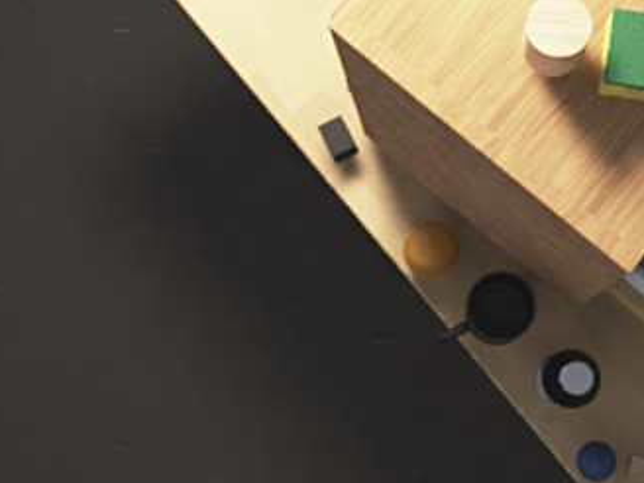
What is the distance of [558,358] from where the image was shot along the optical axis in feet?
3.948

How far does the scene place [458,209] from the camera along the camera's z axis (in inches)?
52.71

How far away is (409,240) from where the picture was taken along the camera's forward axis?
1318mm

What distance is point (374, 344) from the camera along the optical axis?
7.529ft

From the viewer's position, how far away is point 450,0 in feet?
3.149

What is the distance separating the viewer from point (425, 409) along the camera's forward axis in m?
2.271
